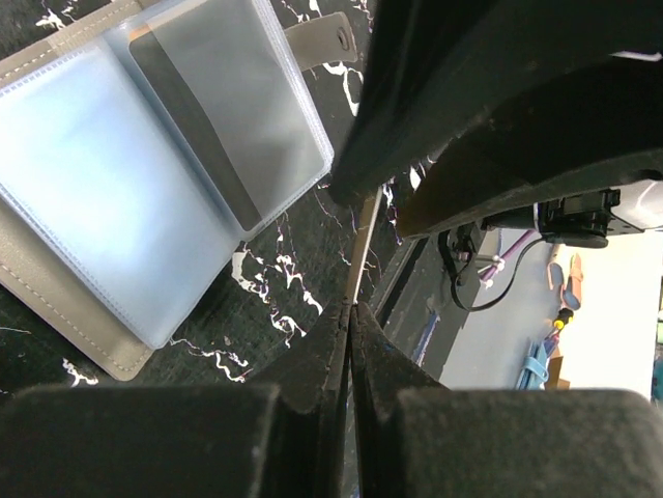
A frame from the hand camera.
1. What distance is the spot at pixel 659,247 from the camera at? I need it in centimeters.
~262.0 cm
2. camera to the spot at pixel 267,380 distance pls
I need it in centimeters.
~7.9 cm
3. Distance from camera to the spot at pixel 42,399: does it exceed 2 cm? Write 1 for yes and 0 for no.
1
4. What depth does the camera see the spot at pixel 196,283 at? I need it in centimeters.
~18.2 cm
5. distance camera the spot at pixel 540,288
I need it in centimeters.
~73.8 cm
6. I need to know: is the spot at pixel 6,159 over 7 cm from the camera? Write 1 for yes and 0 for no.
1
